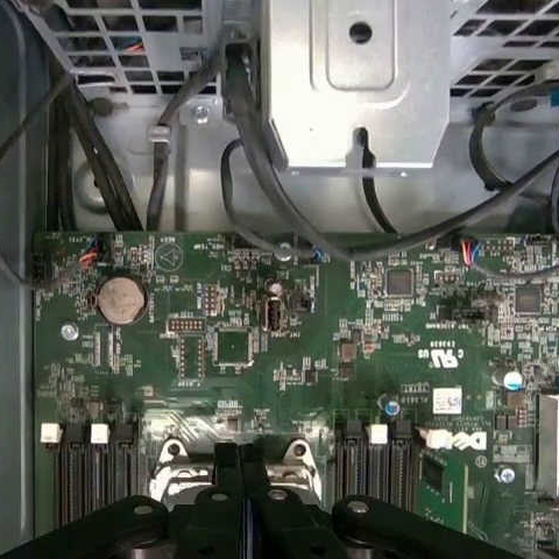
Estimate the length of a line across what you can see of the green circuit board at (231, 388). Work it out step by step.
True size ~ 22.5 cm
Edges: (34, 381), (537, 401)
Size in the image = sqrt((537 - 34)**2 + (401 - 381)**2) = 503 px
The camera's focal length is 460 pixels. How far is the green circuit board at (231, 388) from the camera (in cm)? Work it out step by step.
Distance = focal length * true size / size in the image = 460 * 22.5 / 503 = 20.6 cm
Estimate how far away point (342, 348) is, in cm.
20.3
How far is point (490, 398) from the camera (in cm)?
20.5
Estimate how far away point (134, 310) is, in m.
0.20
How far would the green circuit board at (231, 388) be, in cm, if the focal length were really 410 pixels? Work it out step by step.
Distance = focal length * true size / size in the image = 410 * 22.5 / 503 = 18.3 cm
